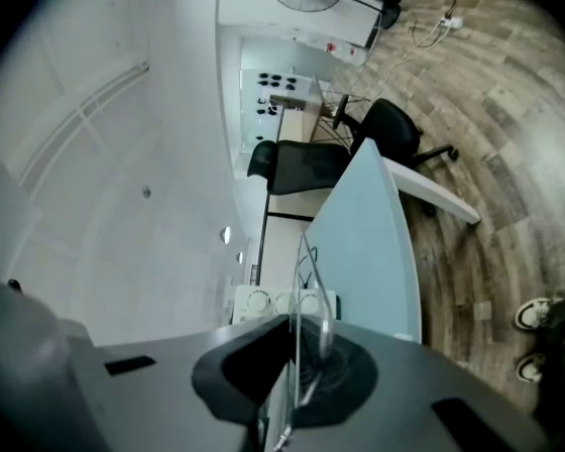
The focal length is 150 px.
Question: What's the spatial distance between the spot at pixel x=223, y=128 and the spot at pixel x=191, y=143?
A. 146 centimeters
B. 80 centimeters
Answer: B

Question: Give me the range from the camera to the spot at pixel x=340, y=311.
A. 18 centimeters
B. 35 centimeters
Answer: B

Question: From where the camera stands, is the spot at pixel x=385, y=113 or the spot at pixel x=355, y=102 closer?
A. the spot at pixel x=355, y=102
B. the spot at pixel x=385, y=113
Answer: B

Question: For the spot at pixel x=223, y=128 and the spot at pixel x=376, y=267, how much farther from the camera is the first?
A. 38 centimeters
B. 71 centimeters
C. 240 centimeters
D. 130 centimeters
Answer: C

Question: I need to know which of the spot at pixel x=191, y=143 and the spot at pixel x=407, y=187 is farther from the camera.
A. the spot at pixel x=407, y=187
B. the spot at pixel x=191, y=143
Answer: B

Question: The spot at pixel x=407, y=187 to the spot at pixel x=355, y=102, how far?
A. 230 centimeters
B. 495 centimeters
Answer: A

